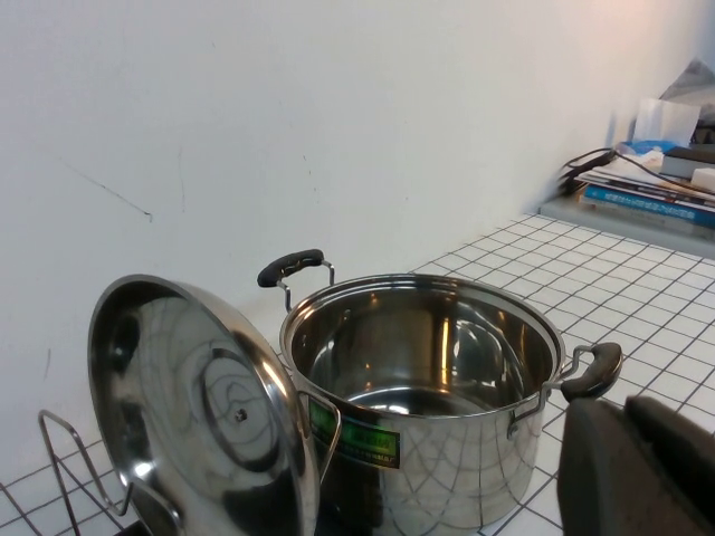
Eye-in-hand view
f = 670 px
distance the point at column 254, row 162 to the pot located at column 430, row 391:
10.9 in
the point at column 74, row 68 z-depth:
19.8 in
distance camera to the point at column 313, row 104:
27.1 in
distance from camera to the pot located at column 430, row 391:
24.3 in
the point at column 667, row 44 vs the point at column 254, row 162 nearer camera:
the point at column 254, row 162
